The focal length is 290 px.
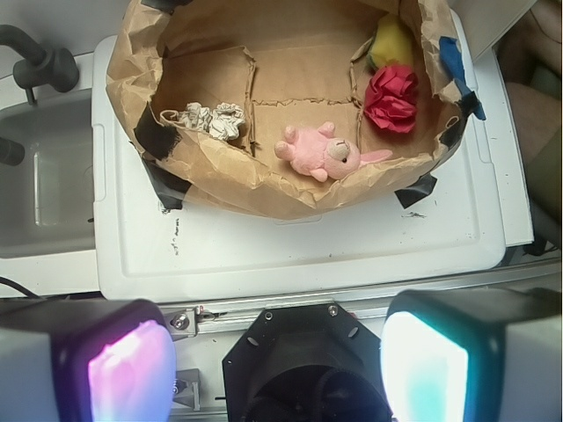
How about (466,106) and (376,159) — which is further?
(376,159)

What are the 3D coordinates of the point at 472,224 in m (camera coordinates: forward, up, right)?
(0.273, -0.009, 0.200)

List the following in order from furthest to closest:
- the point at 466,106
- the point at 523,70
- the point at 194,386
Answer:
the point at 523,70, the point at 194,386, the point at 466,106

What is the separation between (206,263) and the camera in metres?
0.27

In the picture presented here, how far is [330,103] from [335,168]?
77mm

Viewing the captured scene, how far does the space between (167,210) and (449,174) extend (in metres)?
0.28

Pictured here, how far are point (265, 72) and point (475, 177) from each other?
0.773 feet

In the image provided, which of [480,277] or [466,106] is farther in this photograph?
[480,277]

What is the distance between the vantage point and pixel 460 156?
10.99 inches

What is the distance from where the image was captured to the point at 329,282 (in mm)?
270

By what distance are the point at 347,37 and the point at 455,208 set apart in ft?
0.68

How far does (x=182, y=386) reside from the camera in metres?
0.25

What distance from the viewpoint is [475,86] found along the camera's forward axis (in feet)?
0.94

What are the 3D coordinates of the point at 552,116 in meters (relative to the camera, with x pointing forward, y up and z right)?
(0.405, 0.157, 0.451)

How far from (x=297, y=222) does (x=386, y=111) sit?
129 mm

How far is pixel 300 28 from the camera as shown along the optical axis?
0.959ft

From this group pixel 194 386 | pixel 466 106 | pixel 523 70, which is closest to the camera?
pixel 466 106

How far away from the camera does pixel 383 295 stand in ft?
0.88

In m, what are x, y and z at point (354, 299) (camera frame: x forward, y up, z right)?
(0.268, -0.078, 0.081)

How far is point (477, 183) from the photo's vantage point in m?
0.28

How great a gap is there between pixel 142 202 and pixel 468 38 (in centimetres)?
37.9

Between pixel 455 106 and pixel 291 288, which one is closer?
pixel 455 106

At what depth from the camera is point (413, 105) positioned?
245 millimetres
